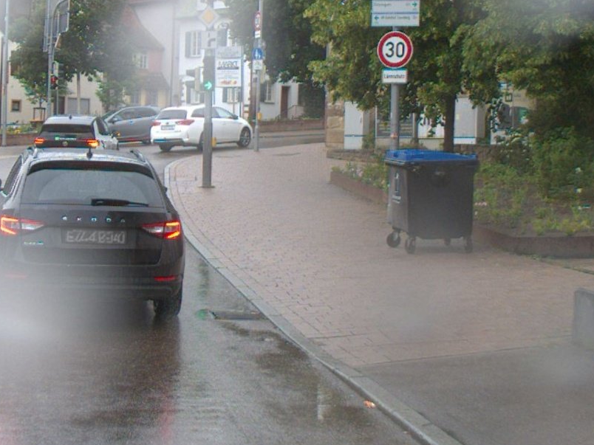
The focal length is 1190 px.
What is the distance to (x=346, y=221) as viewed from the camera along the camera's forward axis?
2055 centimetres

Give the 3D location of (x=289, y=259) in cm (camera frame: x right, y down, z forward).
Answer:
(-10, 46, 1573)

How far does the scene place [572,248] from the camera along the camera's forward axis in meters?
15.5

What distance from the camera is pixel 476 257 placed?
50.8 feet

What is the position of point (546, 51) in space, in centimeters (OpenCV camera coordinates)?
(333, -220, 1627)

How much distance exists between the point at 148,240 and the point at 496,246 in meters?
7.98

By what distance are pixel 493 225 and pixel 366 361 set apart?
28.1 ft

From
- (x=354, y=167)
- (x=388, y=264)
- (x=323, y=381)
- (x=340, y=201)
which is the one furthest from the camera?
(x=354, y=167)

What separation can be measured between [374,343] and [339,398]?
2.16 meters

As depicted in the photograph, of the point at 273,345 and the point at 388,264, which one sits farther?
the point at 388,264

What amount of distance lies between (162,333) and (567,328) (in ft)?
10.8

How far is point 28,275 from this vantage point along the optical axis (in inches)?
377

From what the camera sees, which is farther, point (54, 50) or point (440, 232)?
point (54, 50)

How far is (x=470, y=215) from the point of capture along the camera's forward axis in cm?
1624

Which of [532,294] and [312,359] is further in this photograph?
[532,294]

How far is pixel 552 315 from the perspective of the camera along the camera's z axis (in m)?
10.5

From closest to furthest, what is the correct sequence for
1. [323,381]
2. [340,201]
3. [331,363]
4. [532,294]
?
1. [323,381]
2. [331,363]
3. [532,294]
4. [340,201]

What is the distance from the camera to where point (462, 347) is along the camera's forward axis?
9.35 meters

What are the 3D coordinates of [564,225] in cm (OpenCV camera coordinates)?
(351, 3, 1618)

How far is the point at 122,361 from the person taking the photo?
9.54 m

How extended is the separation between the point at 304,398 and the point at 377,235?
10525mm

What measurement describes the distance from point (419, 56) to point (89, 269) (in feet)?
52.1

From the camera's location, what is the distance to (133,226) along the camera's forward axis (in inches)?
383
